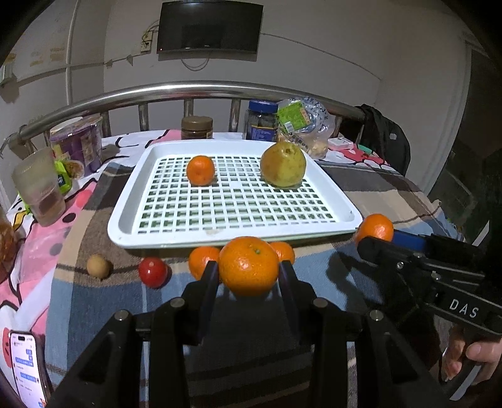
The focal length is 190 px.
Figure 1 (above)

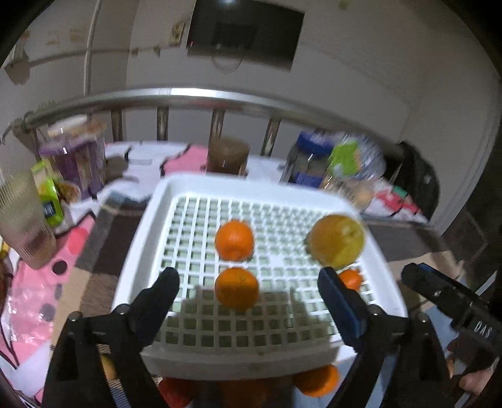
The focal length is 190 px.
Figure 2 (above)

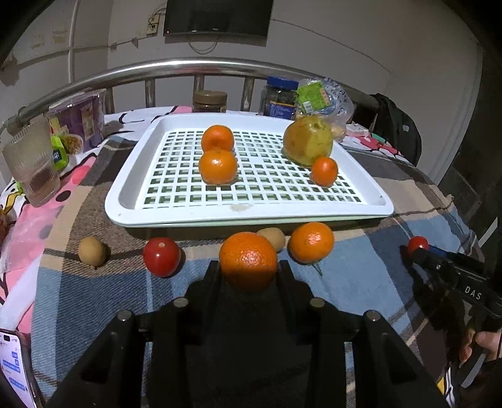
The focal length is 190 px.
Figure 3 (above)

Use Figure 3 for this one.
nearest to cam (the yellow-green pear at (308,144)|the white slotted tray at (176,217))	the white slotted tray
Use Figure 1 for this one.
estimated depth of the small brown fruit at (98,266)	5.8 inches
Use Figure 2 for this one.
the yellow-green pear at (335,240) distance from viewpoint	7.6 inches
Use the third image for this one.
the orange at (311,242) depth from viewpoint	5.6 inches
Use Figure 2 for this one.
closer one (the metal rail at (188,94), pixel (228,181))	pixel (228,181)
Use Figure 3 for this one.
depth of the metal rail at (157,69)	14.2 inches
